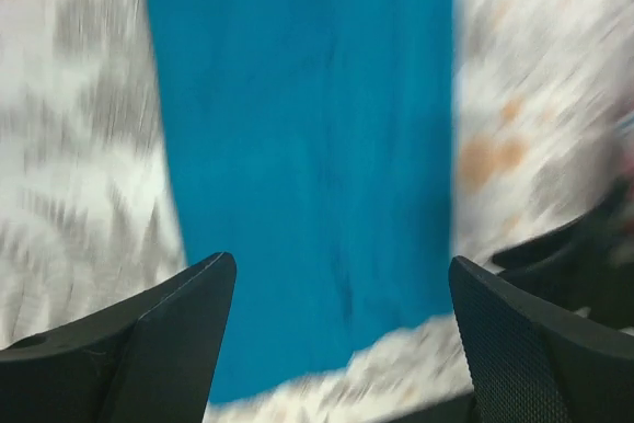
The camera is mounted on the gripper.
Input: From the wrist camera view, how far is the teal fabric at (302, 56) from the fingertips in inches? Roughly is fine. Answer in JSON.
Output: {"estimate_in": 6}
